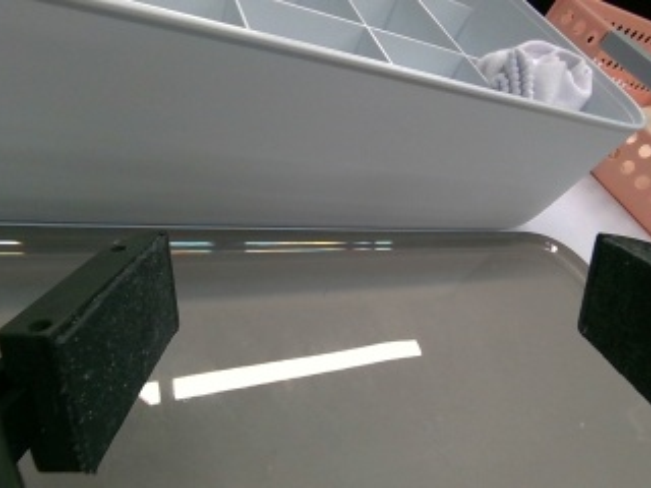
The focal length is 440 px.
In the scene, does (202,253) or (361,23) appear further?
(361,23)

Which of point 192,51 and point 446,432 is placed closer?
point 192,51

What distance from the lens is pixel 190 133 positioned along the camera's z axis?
12.4 cm

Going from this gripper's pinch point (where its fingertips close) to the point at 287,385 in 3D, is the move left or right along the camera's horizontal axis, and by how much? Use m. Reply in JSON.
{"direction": "left", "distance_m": 0.023}

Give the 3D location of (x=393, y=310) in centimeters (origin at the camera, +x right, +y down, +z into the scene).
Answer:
(2.6, 2.6, 17.1)

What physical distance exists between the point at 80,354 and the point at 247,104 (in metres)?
0.081

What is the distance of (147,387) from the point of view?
120mm

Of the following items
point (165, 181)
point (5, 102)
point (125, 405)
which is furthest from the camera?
point (165, 181)

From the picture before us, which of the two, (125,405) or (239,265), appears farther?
(239,265)

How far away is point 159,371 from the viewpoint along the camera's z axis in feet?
0.405

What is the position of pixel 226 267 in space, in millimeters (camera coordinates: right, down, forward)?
(-34, 8, 153)

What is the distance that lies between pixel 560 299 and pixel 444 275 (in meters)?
0.069

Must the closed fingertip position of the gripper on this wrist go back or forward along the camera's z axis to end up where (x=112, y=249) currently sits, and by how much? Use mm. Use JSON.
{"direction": "back", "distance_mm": 29}

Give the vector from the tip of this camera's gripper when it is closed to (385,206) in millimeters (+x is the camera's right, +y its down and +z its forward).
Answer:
(13, -17, 70)

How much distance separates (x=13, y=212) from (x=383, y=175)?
4.71 inches

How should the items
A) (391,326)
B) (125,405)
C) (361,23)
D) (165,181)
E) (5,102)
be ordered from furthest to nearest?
(361,23) > (391,326) > (165,181) > (5,102) > (125,405)

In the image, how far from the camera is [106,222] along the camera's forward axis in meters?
0.145

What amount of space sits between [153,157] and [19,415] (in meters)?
0.084

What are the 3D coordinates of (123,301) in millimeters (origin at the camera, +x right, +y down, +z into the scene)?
(-33, 10, 73)

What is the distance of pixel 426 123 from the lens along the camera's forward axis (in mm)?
146

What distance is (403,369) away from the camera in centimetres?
15.5

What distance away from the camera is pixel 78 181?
0.419 feet

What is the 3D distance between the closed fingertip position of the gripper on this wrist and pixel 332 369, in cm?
5.2

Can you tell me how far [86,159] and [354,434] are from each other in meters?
0.111

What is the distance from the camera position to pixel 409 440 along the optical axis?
0.139m

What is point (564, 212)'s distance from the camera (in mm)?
283

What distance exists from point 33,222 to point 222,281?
0.059m
